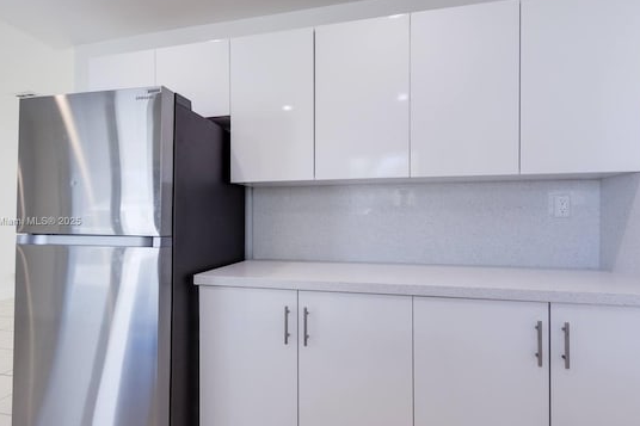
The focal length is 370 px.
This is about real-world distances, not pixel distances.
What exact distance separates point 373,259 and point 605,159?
116 centimetres

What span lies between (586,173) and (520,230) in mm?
441

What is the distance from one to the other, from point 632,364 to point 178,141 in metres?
1.86

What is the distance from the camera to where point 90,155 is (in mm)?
1523

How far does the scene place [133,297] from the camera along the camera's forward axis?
1451 mm

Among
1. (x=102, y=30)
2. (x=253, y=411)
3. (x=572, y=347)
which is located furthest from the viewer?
(x=102, y=30)

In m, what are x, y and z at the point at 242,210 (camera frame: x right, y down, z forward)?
(-0.48, -0.01, 2.28)

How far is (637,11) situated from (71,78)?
4.46 metres

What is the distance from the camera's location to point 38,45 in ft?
9.67

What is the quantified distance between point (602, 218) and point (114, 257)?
7.49 feet

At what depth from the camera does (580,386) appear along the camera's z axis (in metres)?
1.30

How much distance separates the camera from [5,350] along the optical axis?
311cm

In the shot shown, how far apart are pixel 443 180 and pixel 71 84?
158 inches

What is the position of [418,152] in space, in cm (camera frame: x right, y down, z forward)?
(46, -29, 176)

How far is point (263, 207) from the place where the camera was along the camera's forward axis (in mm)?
2325

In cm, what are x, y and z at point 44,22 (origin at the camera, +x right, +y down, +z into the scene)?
(-188, -130, 251)

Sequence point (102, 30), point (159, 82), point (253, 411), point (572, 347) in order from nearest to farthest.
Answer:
1. point (572, 347)
2. point (253, 411)
3. point (159, 82)
4. point (102, 30)

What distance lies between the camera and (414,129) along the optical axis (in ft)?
5.78

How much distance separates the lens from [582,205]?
1923mm

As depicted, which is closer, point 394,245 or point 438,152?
point 438,152

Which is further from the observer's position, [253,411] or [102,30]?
[102,30]

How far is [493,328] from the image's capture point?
1.37 metres

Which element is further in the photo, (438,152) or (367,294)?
(438,152)
